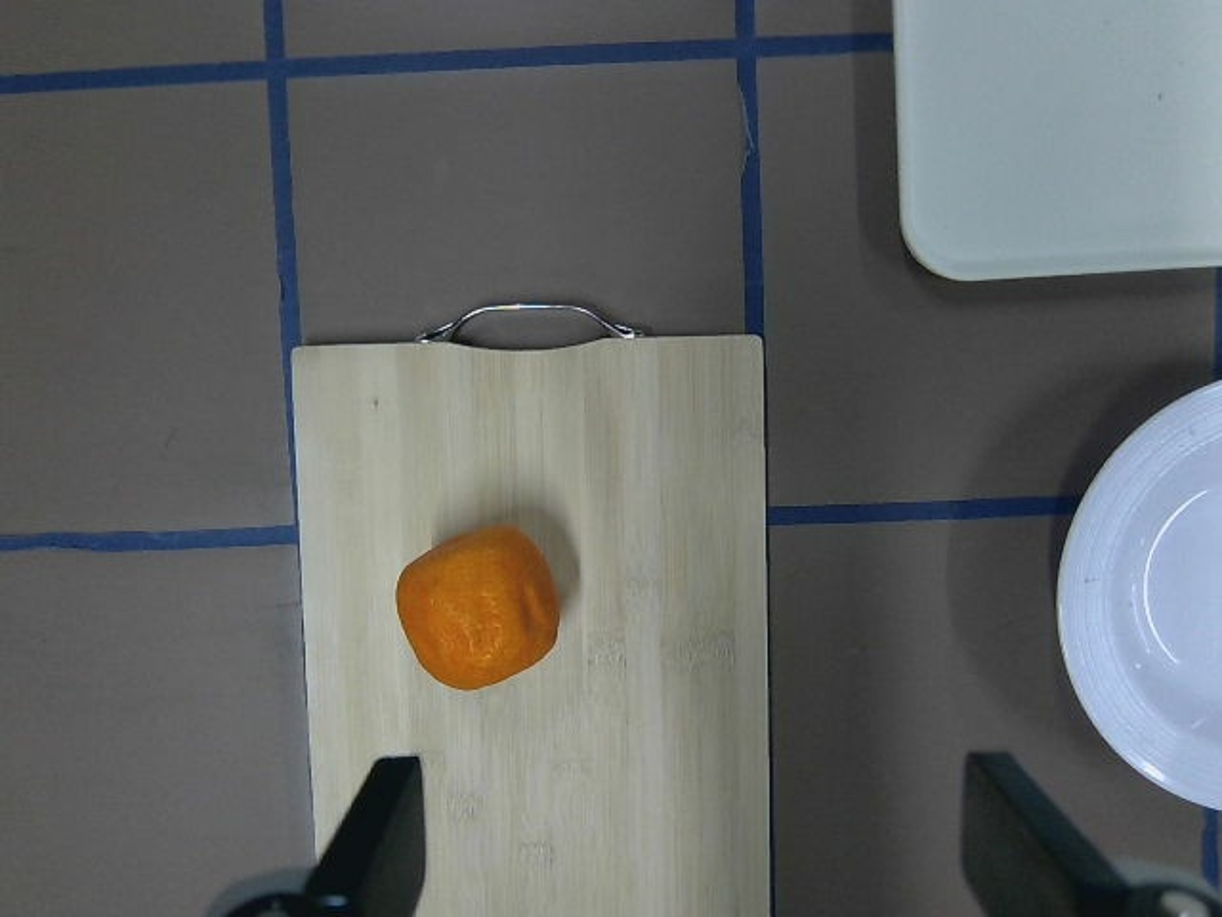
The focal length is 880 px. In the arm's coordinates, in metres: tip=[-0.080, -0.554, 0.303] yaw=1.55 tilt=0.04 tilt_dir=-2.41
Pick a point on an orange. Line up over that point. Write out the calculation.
Orange: pixel (478, 606)
Going straight down, the gripper lands at: (656, 529)
Error right in the picture ≈ -0.080 m
Error up in the picture ≈ -0.025 m
Picture right, in the arm's axes = (cos(yaw), sin(yaw)) = (cos(1.55), sin(1.55)) = (0.021, 1.000)
Picture up, in the arm's axes = (-sin(yaw), cos(yaw)) = (-1.000, 0.021)
Move = error right × picture right + error up × picture up = -0.080 × (0.021, 1.000) + (-0.025) × (-1.000, 0.021) = (0.023, -0.081) m
New position = tip + move = (-0.080, -0.554) + (0.023, -0.081) = (-0.057, -0.635) m
Length of the move = √(0.023² + (-0.081)²) = 0.084 m
Lined up already (within 0.02 m)? 0.084 ≥ 0.02, so no
